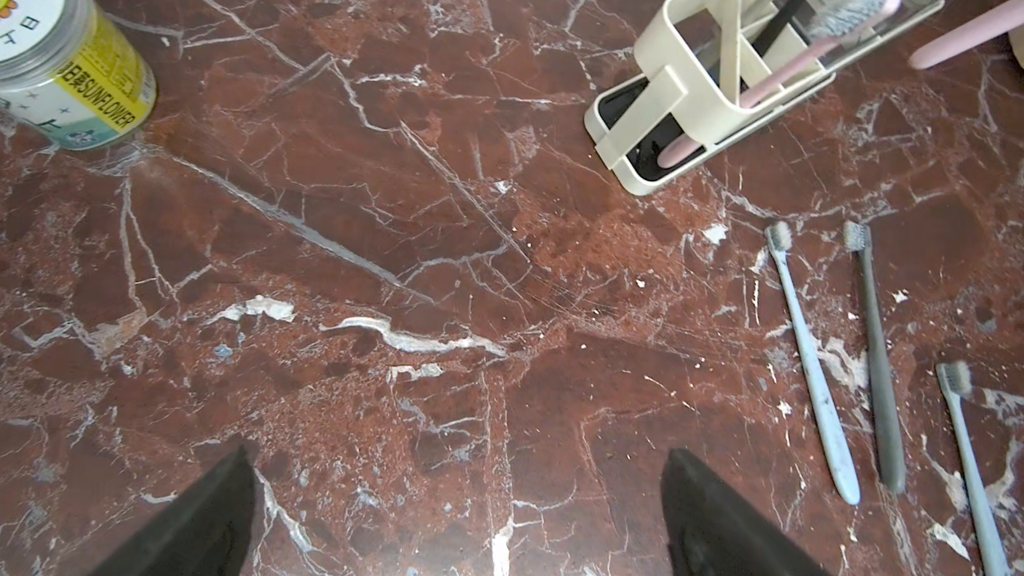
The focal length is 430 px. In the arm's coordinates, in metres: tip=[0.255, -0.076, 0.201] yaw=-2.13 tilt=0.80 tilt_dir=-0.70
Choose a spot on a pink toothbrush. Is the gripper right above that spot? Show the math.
Pink toothbrush: pixel (867, 2)
Going straight down, the gripper lands at: (414, 415)
Gap right in the picture ≈ 0.151 m
Gap up in the picture ≈ 0.141 m
Picture right, in the arm's axes = (cos(yaw), sin(yaw)) = (cos(-2.13), sin(-2.13)) = (-0.531, -0.848)
Picture up, in the arm's axes = (-sin(yaw), cos(yaw)) = (0.848, -0.531)
Move = gap right × picture right + gap up × picture up = 0.151 × (-0.531, -0.848) + 0.141 × (0.848, -0.531) = (0.039, -0.203) m
New position = tip + move = (0.255, -0.076) + (0.039, -0.203) = (0.294, -0.279) m
Length of the move = √(0.039² + (-0.203)²) = 0.207 m
Lined up (within 0.02 m)? 0.207 ≥ 0.02, so no
